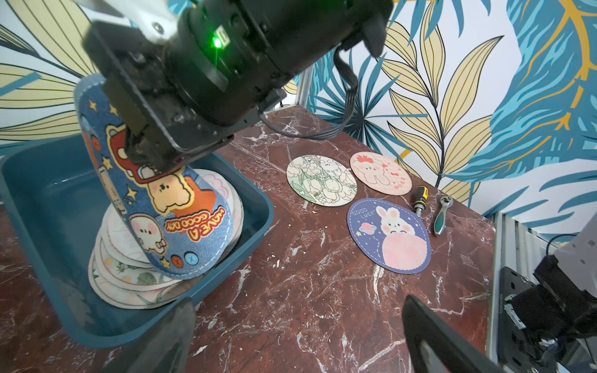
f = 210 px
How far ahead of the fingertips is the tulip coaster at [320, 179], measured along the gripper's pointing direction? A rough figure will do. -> 41 centimetres
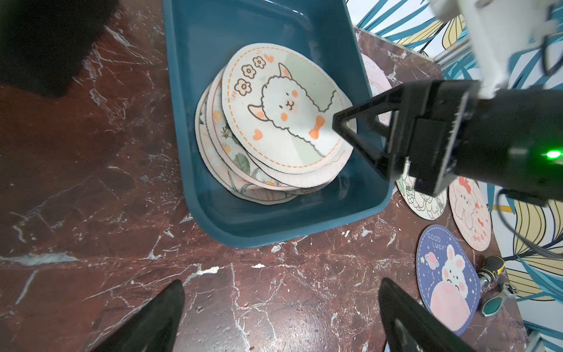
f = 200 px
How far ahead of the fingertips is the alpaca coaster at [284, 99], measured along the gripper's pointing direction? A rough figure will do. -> 22 centimetres
